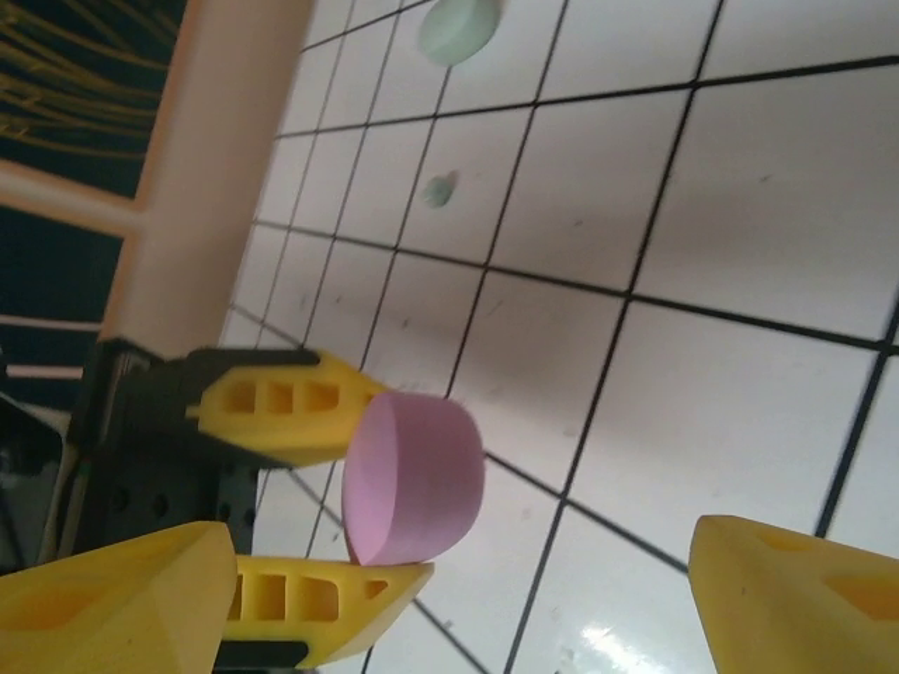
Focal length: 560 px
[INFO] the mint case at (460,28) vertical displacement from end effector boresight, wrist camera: up by 9.5 centimetres
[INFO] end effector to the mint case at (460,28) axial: 34.3 centimetres
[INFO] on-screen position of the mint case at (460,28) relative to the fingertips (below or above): above
